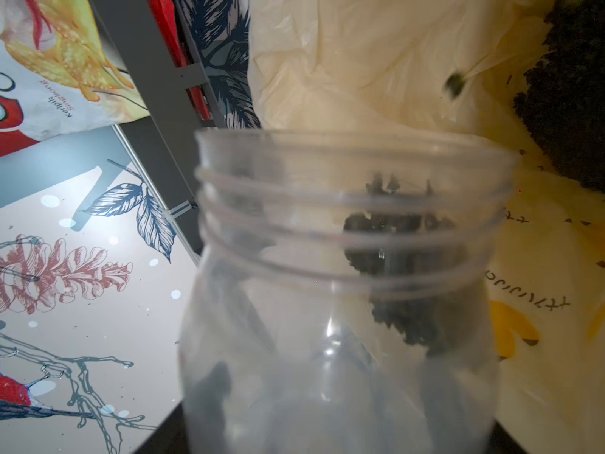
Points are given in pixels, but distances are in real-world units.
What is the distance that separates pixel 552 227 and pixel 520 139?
0.377 feet

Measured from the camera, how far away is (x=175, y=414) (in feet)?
0.234

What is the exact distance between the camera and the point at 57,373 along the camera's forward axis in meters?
0.435

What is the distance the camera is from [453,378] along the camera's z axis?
0.163 metres

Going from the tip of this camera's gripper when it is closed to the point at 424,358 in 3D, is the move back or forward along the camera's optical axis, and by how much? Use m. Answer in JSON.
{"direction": "forward", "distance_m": 0.079}

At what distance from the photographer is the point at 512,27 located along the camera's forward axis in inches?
8.74

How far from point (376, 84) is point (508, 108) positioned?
20.3 centimetres

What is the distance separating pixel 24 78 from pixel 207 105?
15.6 cm

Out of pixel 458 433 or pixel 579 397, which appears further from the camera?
pixel 579 397

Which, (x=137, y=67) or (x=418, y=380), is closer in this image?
(x=418, y=380)

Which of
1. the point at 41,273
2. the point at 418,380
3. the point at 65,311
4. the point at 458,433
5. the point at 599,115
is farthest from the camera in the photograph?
the point at 65,311

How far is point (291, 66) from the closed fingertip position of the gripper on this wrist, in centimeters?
16.4

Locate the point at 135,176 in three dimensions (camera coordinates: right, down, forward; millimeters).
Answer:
(-238, -69, 383)

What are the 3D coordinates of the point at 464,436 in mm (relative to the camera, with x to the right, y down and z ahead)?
(41, 49, 62)

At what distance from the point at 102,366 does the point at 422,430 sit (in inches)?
21.94

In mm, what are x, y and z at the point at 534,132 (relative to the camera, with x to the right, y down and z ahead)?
(269, -103, 276)

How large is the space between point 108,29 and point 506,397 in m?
0.338

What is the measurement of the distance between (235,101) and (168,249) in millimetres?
248

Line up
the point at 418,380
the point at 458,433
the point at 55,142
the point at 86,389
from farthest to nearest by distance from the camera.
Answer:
the point at 86,389 > the point at 55,142 > the point at 418,380 > the point at 458,433

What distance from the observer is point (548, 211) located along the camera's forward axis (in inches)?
9.09

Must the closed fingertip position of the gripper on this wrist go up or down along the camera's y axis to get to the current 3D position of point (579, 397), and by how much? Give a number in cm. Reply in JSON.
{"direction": "down", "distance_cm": 2.7}

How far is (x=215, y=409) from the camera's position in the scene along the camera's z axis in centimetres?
7.9

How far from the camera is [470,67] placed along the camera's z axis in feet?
0.811

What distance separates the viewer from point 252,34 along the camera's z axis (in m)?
0.149

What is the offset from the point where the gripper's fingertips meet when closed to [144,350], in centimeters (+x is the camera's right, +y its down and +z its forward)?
(-28.7, 15.8, 38.6)

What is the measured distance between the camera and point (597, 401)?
10.5 centimetres

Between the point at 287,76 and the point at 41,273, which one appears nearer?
the point at 287,76
